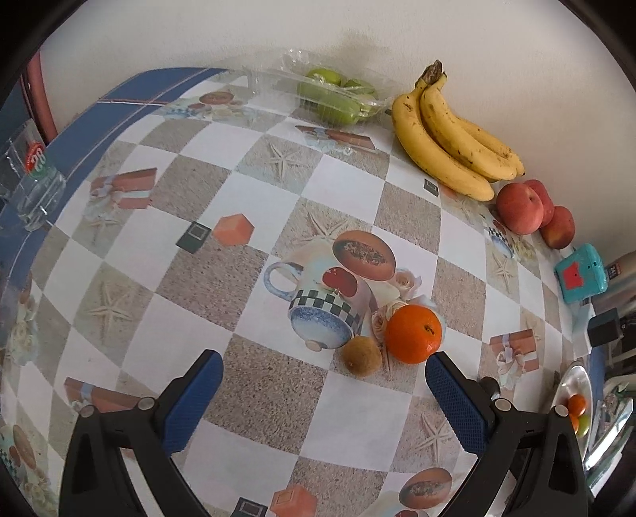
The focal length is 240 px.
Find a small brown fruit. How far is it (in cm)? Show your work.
Position in the image: (362, 355)
Opposite edges: (345, 365), (378, 347)
Size in the image = √((378 - 345)² + (365 - 347)²) = 38 px
Actual size ≈ 2.3 cm
Distance = focal length × actual size / size in the image = 240 × 2.3 / 38 = 14.5 cm
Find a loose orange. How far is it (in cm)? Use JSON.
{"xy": [413, 333], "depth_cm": 14.1}
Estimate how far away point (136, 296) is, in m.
0.138
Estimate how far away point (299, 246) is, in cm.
18.0
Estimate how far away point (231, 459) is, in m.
0.114
